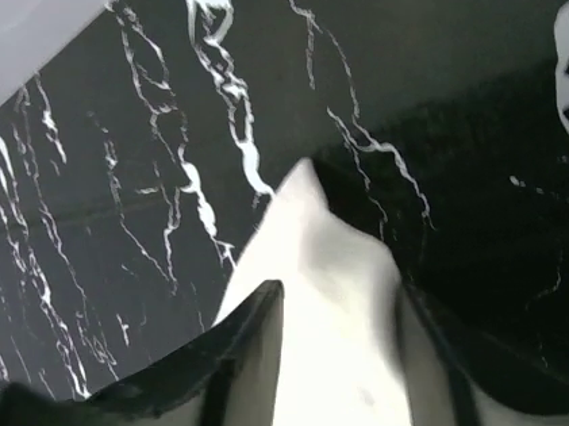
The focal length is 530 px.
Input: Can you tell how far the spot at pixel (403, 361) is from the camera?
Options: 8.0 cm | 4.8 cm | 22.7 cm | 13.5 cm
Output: 13.5 cm
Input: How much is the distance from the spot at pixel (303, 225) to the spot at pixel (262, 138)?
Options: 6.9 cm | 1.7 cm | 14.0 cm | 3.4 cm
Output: 3.4 cm
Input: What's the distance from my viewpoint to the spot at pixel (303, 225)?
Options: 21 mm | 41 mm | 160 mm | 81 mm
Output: 160 mm
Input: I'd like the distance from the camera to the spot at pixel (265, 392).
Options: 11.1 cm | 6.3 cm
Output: 11.1 cm
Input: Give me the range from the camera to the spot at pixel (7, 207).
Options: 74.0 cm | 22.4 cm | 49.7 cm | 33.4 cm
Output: 33.4 cm
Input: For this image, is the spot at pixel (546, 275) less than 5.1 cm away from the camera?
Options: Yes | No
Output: No
